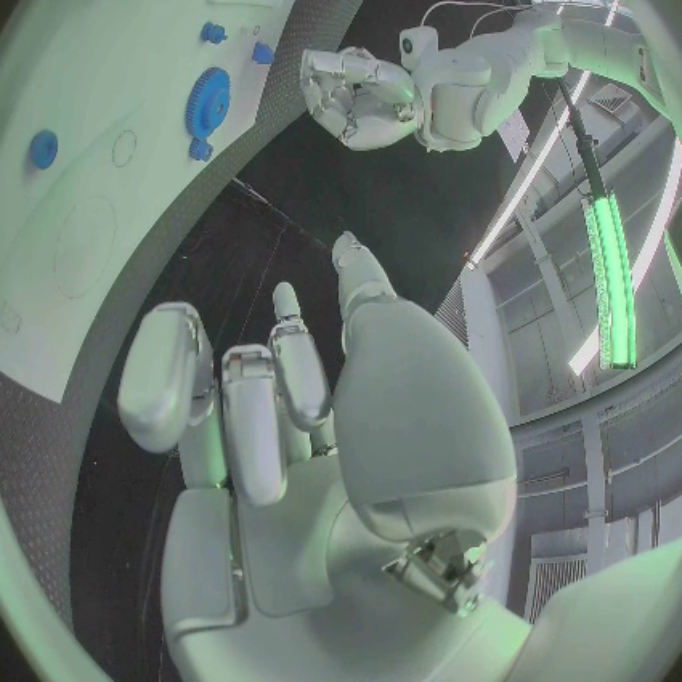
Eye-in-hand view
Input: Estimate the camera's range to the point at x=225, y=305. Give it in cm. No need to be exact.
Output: 74
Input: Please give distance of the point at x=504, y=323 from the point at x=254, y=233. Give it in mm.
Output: 3302
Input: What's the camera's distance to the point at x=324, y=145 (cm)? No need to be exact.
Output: 80
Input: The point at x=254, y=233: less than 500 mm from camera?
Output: No
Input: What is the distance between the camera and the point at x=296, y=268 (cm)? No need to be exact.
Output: 95
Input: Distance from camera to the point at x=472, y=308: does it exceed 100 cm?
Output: Yes
